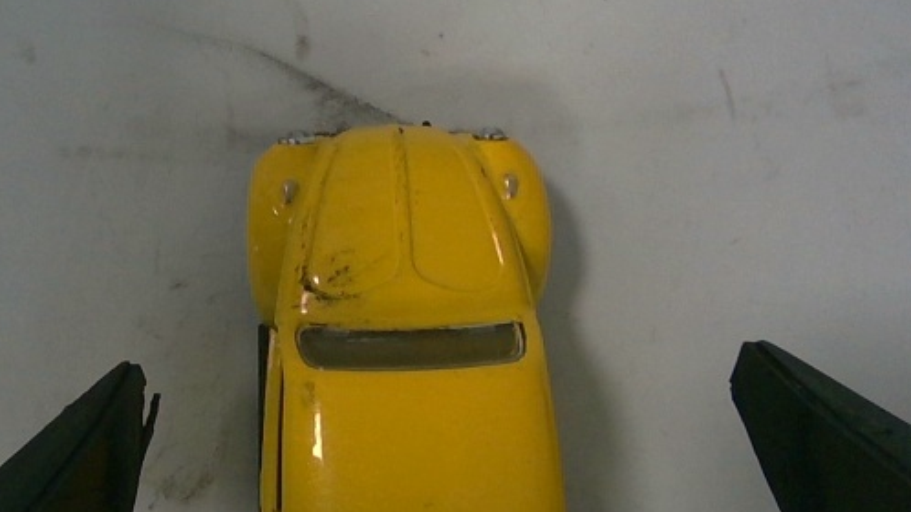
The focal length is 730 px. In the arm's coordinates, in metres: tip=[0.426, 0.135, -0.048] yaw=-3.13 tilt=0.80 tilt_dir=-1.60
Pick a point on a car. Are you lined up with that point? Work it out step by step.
Car: pixel (405, 417)
Where the gripper would land if it went straight down: (409, 367)
Error right in the picture ~ -0.002 m
Error up in the picture ~ -0.006 m
Picture right, in the arm's axes = (cos(yaw), sin(yaw)) = (cos(-3.13), sin(-3.13)) = (-1.000, -0.012)
Picture up, in the arm's axes = (-sin(yaw), cos(yaw)) = (0.012, -1.000)
Move = error right * picture right + error up * picture up = -0.002 * (-1.000, -0.012) + (-0.006) * (0.012, -1.000) = (0.002, 0.006) m
Target = tip + move = (0.426, 0.135) + (0.002, 0.006) = (0.428, 0.141) m
Distance to move = sqrt(0.002**2 + 0.006**2) = 0.006 m
Lined up (within 0.02 m)? 0.006 < 0.02, so yes
